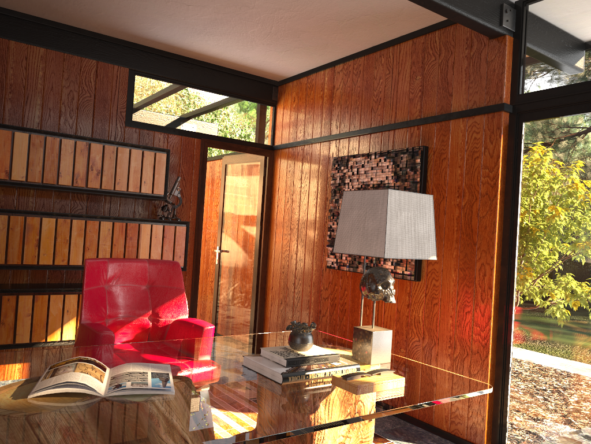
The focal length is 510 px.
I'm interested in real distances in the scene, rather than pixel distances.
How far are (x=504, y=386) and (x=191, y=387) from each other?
76.5 inches

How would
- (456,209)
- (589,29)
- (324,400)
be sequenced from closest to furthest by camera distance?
(324,400)
(589,29)
(456,209)

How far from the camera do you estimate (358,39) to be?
366 cm

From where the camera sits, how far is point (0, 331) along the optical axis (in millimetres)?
3271

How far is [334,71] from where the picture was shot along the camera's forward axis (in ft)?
13.7

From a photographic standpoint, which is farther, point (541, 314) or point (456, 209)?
point (456, 209)

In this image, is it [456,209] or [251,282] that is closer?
[456,209]

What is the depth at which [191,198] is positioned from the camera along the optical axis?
436cm

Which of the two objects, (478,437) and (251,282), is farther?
(251,282)

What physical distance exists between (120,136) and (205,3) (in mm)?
1308

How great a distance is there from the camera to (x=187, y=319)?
2828mm

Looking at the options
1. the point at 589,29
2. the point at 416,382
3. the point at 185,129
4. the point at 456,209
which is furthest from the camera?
the point at 185,129

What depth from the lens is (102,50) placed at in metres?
3.90

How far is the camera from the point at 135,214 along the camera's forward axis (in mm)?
4079

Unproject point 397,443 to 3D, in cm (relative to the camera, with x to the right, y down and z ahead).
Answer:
(59, 127, 295)

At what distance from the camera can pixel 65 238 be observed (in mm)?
3485

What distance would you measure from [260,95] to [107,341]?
2968mm

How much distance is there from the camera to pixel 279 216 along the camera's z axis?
4688mm

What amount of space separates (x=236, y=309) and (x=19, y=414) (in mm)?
3649

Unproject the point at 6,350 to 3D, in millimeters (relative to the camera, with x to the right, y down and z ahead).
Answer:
(-2016, 896, 3573)

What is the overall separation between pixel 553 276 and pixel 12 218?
325 cm

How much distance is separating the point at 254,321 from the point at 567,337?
2.85 m

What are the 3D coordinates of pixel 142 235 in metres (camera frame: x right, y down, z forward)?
(-1.14, 0.10, 3.79)
